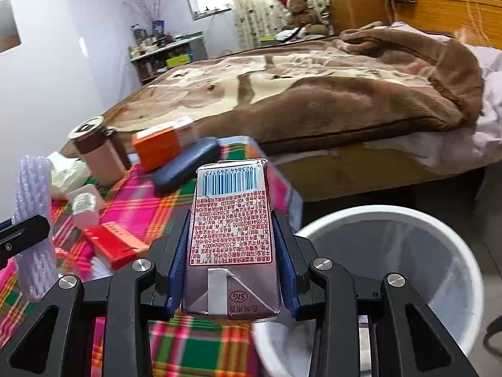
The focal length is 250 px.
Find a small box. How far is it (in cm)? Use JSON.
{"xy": [157, 144], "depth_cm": 48.2}
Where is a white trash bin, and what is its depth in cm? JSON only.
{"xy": [373, 240], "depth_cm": 27.4}
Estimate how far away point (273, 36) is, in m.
2.393
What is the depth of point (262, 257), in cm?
8.9
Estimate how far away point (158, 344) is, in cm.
19.3
